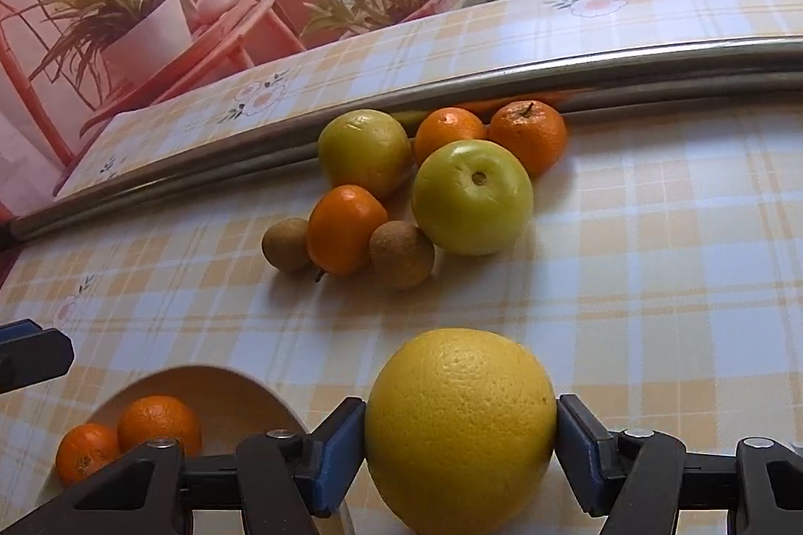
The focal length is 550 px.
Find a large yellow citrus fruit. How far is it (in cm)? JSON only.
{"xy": [461, 432], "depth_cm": 11.3}
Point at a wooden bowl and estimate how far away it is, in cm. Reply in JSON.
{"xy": [233, 392], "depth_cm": 20.5}
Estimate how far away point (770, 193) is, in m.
0.199
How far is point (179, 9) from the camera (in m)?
0.665
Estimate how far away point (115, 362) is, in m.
0.282
